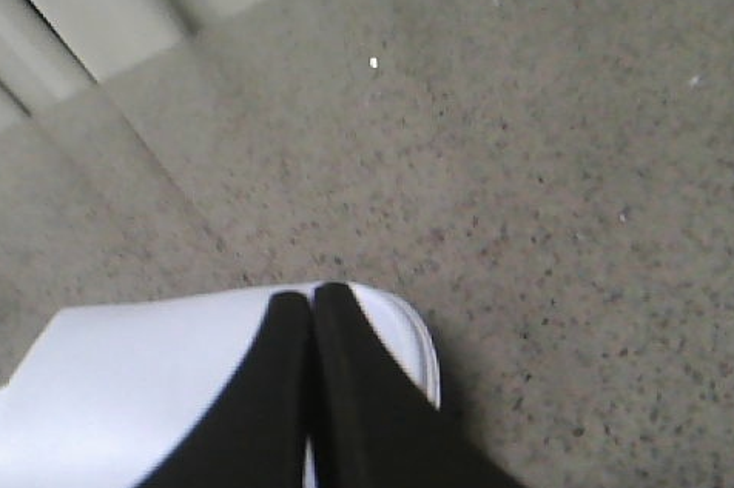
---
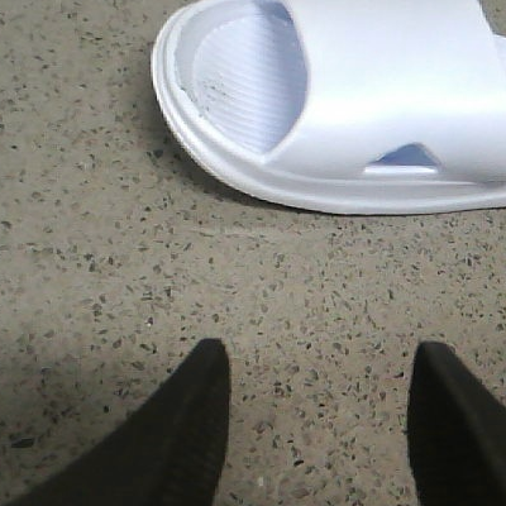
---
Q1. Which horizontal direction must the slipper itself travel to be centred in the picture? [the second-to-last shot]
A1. right

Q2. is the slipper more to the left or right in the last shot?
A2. right

